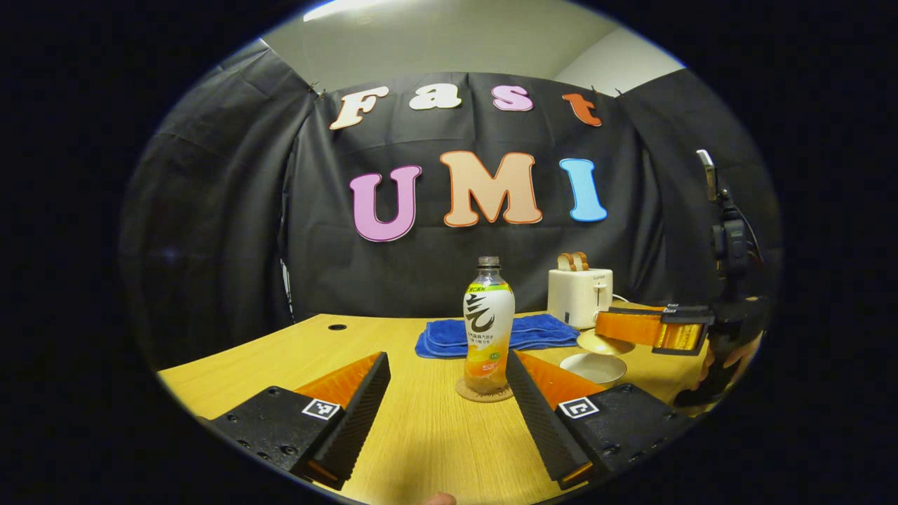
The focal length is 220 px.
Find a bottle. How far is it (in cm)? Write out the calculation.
Pixel: (487, 306)
Edges: (465, 325), (511, 325)
Size in the image = 511 - 465 = 46 px
True size ≈ 4.9 cm
Depth = focal length * true size / size in the image = 220 * 4.9 / 46 = 23.4 cm
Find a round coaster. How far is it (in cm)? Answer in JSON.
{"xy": [487, 398], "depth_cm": 21.1}
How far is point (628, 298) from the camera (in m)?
0.650
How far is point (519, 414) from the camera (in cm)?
17.4
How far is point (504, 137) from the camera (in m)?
0.722
